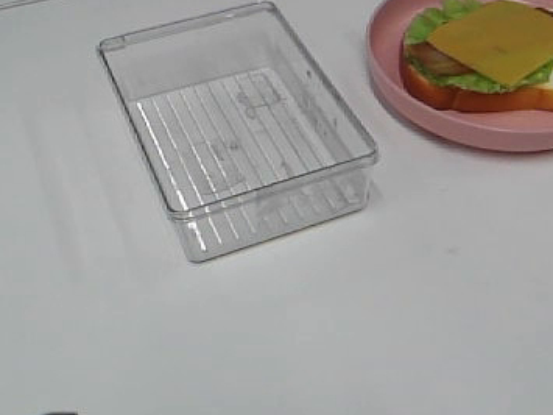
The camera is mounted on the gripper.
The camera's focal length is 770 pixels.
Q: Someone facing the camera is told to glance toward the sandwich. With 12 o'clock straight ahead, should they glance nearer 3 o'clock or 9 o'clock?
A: 9 o'clock
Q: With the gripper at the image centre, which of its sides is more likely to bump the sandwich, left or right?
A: right
